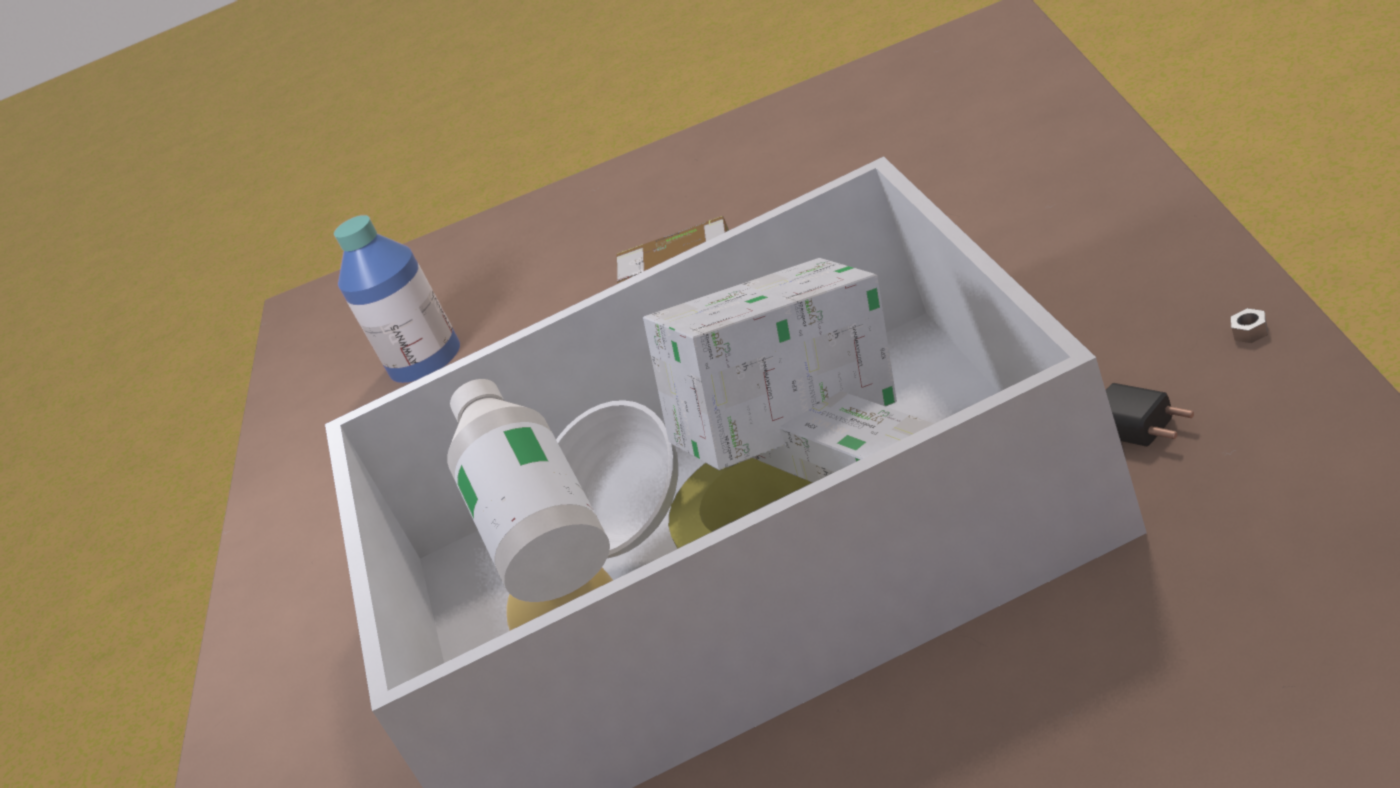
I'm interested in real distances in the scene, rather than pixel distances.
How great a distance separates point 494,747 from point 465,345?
55.9cm

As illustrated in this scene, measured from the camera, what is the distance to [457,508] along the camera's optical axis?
1.14 metres

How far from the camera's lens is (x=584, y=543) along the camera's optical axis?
3.048ft

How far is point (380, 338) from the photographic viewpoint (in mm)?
1339

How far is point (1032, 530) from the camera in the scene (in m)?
0.90

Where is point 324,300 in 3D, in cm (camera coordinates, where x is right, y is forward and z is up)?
(-34.0, 154.5, 8.5)

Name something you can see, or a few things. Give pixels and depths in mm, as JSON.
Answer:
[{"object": "bottle", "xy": [393, 303], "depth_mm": 1321}, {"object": "bowl", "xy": [623, 469], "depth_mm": 1054}]

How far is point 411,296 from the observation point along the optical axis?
1327mm

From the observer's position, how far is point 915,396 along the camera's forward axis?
3.582ft

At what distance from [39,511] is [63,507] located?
0.06 metres

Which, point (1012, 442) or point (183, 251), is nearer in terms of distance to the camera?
point (1012, 442)

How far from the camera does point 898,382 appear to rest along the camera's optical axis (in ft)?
3.65

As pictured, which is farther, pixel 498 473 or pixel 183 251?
pixel 183 251

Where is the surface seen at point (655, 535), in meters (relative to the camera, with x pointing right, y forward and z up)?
(-0.028, 1.073, -0.089)

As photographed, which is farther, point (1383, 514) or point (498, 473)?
point (498, 473)

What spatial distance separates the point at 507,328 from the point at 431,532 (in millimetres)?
276

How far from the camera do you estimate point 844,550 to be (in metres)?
0.87

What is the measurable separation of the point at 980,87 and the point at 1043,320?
560 mm
